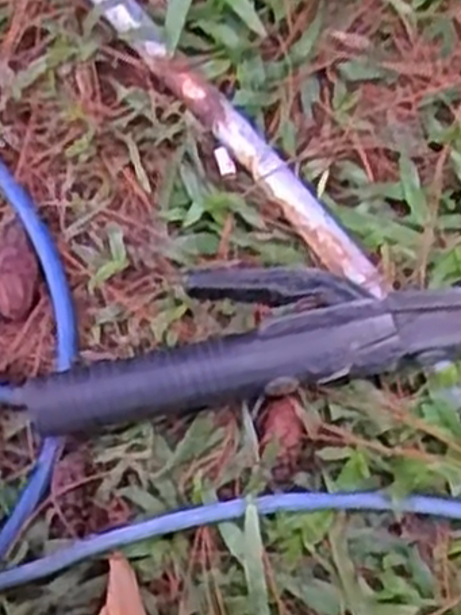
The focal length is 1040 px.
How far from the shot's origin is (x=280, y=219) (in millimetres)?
633

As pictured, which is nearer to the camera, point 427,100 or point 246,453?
point 246,453

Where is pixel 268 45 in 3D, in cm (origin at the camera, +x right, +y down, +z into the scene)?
(2.4, -16.0, 67.2)

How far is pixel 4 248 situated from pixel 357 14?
0.263 metres

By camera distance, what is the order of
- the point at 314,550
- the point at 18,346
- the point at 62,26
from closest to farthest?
1. the point at 314,550
2. the point at 18,346
3. the point at 62,26

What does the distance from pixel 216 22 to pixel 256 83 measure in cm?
4.6

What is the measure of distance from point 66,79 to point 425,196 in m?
0.234

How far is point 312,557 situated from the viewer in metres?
0.556

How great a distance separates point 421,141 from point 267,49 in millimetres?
112

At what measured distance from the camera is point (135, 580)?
54.8 centimetres

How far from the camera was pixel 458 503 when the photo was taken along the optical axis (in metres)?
0.561

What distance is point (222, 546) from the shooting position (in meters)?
0.554

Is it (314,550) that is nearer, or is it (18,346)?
(314,550)

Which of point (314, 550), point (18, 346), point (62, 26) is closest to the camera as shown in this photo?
point (314, 550)

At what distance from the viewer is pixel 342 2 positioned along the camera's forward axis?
0.684 metres

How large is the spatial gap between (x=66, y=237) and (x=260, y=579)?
238mm

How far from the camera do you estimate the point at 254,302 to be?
0.607 m

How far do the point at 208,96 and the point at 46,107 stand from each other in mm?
101

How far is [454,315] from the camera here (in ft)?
1.887

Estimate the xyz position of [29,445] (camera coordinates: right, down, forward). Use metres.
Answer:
(-0.118, 0.080, 0.603)

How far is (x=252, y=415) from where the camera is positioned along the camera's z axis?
59.5 cm

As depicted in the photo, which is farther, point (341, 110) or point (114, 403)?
point (341, 110)

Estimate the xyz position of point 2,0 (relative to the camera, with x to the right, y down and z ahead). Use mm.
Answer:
(-144, -190, 690)
